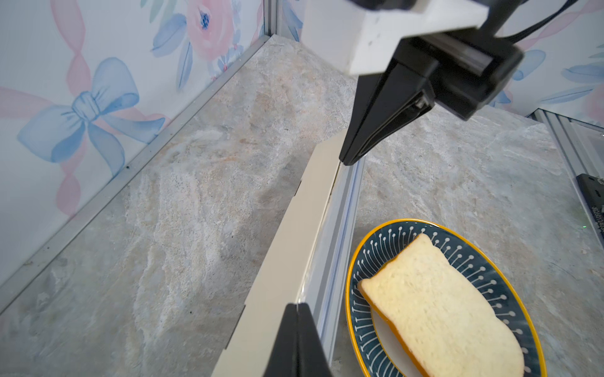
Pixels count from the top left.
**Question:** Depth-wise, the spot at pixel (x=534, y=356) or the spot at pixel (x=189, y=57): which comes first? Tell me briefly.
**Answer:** The spot at pixel (x=534, y=356).

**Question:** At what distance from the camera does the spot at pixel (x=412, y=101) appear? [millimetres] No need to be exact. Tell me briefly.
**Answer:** 148 millimetres.

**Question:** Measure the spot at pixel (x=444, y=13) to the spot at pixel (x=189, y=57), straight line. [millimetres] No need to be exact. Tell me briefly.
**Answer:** Estimated: 418 millimetres.

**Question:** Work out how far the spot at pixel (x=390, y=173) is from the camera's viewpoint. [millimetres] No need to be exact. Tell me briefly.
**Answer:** About 362 millimetres.

